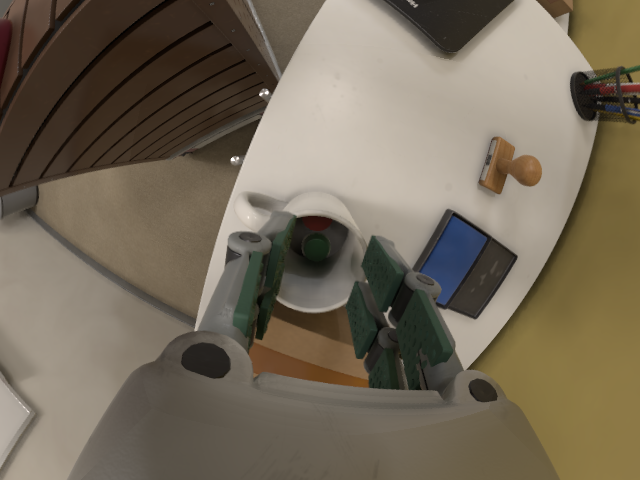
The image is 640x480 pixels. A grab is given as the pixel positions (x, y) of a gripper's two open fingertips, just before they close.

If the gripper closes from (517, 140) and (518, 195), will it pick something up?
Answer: Yes

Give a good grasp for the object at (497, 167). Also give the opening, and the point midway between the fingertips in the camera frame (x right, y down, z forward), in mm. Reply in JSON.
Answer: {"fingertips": [[508, 196], [523, 141]], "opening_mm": 61, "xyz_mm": [200, -72, 191]}

